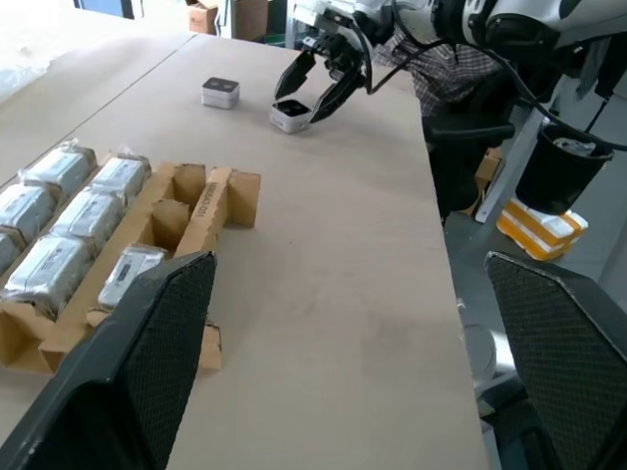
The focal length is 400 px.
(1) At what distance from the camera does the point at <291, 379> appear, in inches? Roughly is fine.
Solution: Approximately 9 inches.
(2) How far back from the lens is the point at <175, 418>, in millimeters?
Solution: About 75 millimeters from the camera.
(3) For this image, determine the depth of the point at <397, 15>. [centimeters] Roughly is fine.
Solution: The depth is 41 centimeters.
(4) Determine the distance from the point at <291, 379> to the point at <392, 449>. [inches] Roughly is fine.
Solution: Estimated: 3 inches.
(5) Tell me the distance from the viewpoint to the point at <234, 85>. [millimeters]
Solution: 487 millimeters from the camera.
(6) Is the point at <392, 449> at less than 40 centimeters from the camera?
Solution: yes
